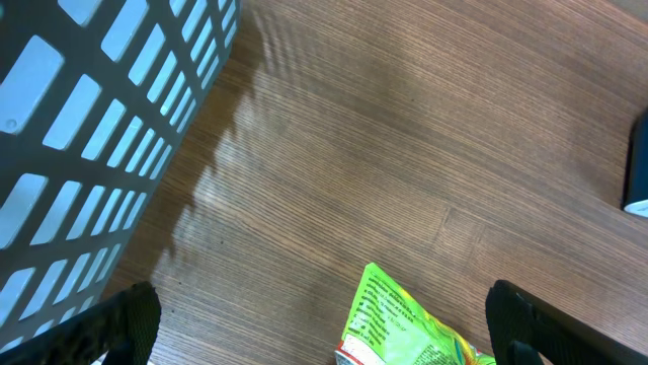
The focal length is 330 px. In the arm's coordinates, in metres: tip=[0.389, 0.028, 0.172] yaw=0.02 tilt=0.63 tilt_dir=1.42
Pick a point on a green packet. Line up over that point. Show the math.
Green packet: pixel (392, 335)
Spot straight below the gripper: (297, 258)
Gap right in the picture ≈ 0.073 m
Gap up in the picture ≈ -0.056 m
Picture right, in the arm's axes = (cos(yaw), sin(yaw)) = (cos(0.02), sin(0.02)) = (1.000, 0.020)
Picture up, in the arm's axes = (-sin(yaw), cos(yaw)) = (-0.020, 1.000)
Move = gap right × picture right + gap up × picture up = 0.073 × (1.000, 0.020) + (-0.056) × (-0.020, 1.000) = (0.074, -0.055) m
Goal = tip + move = (0.389, 0.028) + (0.074, -0.055) = (0.463, -0.027) m
Length of the move = √(0.074² + (-0.055)²) = 0.092 m
Lined up to begin with (within 0.02 m)? 0.092 ≥ 0.02, so no
